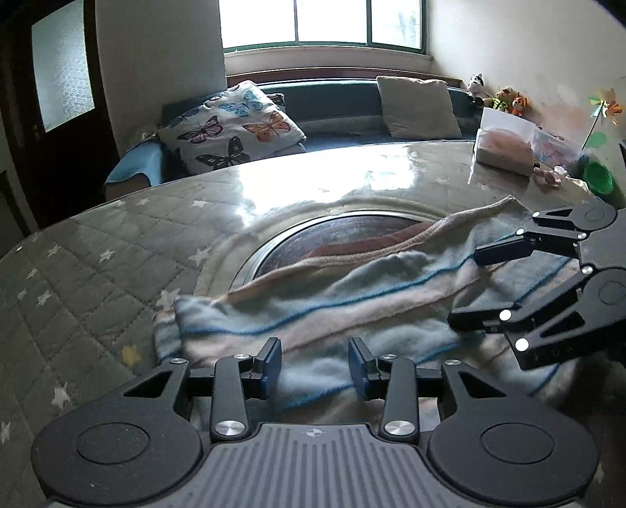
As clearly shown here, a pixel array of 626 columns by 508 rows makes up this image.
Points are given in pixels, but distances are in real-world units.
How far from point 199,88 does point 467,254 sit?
71.25 inches

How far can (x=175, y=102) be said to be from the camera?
1373 mm

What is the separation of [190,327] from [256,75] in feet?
6.912

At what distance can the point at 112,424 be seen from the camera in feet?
0.166

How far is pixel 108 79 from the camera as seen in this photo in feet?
3.630

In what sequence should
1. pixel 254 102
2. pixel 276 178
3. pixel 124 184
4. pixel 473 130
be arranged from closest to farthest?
pixel 276 178
pixel 124 184
pixel 254 102
pixel 473 130

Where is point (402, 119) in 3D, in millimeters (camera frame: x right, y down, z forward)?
(584, -1037, 1704)

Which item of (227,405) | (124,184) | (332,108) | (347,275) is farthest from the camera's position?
(332,108)

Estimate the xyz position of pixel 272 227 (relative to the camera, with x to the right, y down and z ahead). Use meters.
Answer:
(-0.045, -0.048, 0.300)

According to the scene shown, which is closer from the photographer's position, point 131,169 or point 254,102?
point 131,169

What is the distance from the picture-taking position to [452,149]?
0.515 m

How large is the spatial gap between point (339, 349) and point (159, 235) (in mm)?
249

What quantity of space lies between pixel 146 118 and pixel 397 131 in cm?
160.7

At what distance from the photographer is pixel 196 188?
0.391m

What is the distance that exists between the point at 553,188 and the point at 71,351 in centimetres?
74.3

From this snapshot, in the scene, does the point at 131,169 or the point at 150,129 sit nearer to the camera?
the point at 131,169

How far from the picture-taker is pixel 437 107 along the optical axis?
65.65 inches

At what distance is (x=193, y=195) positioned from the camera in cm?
37.1

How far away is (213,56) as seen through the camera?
130.9 cm

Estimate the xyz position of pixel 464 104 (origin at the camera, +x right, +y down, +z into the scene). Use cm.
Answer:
(118.9, -135.5, 181.8)

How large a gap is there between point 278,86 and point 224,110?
1.480 ft

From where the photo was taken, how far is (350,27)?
1949mm

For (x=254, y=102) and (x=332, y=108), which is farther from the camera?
(x=332, y=108)
